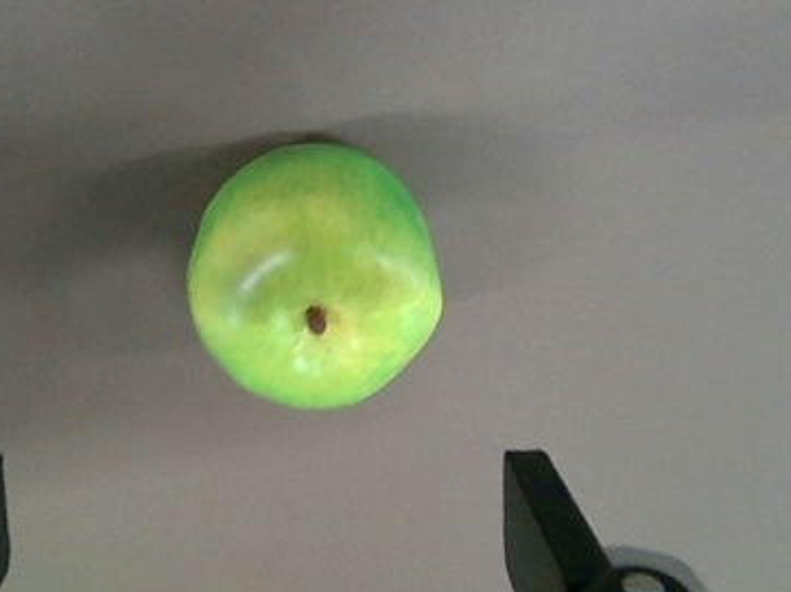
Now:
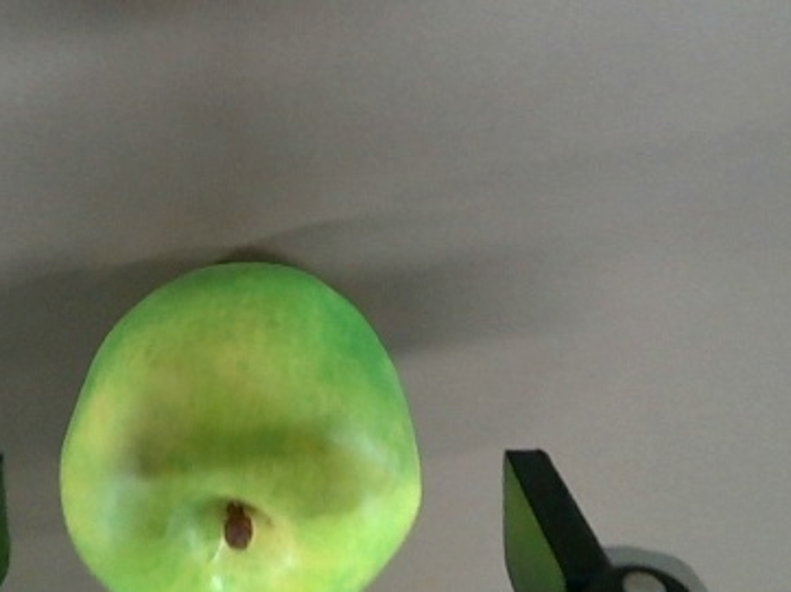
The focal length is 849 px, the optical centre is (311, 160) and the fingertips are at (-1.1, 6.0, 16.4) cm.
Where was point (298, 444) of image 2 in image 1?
[362, 262]
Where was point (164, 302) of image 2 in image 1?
[261, 168]
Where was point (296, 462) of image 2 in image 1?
[360, 273]
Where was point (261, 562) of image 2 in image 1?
[332, 345]
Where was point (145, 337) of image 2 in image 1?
[252, 190]
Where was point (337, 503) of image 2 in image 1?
[387, 304]
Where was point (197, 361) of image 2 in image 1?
[292, 205]
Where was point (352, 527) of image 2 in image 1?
[396, 322]
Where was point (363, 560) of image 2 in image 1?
[403, 345]
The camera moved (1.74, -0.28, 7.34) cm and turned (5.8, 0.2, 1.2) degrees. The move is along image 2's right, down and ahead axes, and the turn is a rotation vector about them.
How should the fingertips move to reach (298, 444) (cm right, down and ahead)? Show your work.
Same point in image 1: (362, 262)
Lens distortion: small
Without the rotation = (362, 262) rotated by (-5.8, -0.2, -1.2) degrees = (363, 349)
Shift in y = 349 - 444 = -95 px
Pixels from centre = 349 - 160 = 189 px
Depth = (focal length × move down - pixels from centre × move ahead) / shift = (849 × (-0.28) - 189 × 7.34) / (-95) = (-237.72 - 1387.26) / (-95) = -1624.98 / (-95) = 17.1 cm
Right of the camera = (x - centre x) × depth / focal length = (298 - 311) × 17.1 / 849 = -0.3 cm
Down from the camera = (y - centre y) × depth / focal length = (444 - 160) × 17.1 / 849 = 5.7 cm
Offset = (right, down, depth) - fingertips = (-0.3, 5.7, 17.1) - (-1.1, 6.0, 16.4) = (0.8, -0.3, 0.7) cm
Between the fingers? maybe
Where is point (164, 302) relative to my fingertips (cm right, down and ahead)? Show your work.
Same point in image 1: (261, 168)
Lens distortion: small
Without the rotation = (261, 168) rotated by (-5.8, -0.2, -1.2) degrees = (259, 255)
Shift in x = 259 - 164 = 95 px
Pixels from centre = 259 - 311 = -52 px
Depth = (focal length × move right - pixels from centre × move ahead) / shift = (849 × 1.74 - (-52) × 7.34) / 95 = (1477.26 - (-381.68)) / 95 = 1858.94 / 95 = 19.6 cm
Right of the camera = (x - centre x) × depth / focal length = (164 - 311) × 19.6 / 849 = -3.4 cm
Down from the camera = (y - centre y) × depth / focal length = (302 - 160) × 19.6 / 849 = 3.3 cm
Offset = (right, down, depth) - fingertips = (-3.4, 3.3, 19.6) - (-1.1, 6.0, 16.4) = (-2.3, -2.7, 3.2) cm
Between the fingers? no
